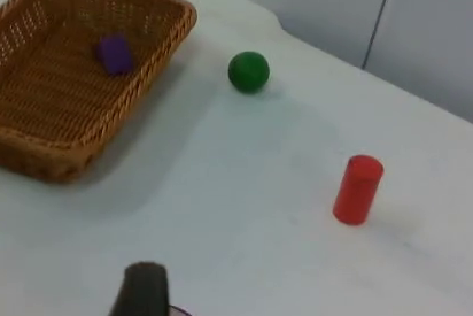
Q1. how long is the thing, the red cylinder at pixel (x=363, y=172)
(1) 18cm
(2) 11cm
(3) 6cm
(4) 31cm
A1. 3

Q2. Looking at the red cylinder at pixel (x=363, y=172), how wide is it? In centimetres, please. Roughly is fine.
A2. 3cm

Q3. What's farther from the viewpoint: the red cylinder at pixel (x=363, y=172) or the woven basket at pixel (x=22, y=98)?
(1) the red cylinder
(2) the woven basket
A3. 2

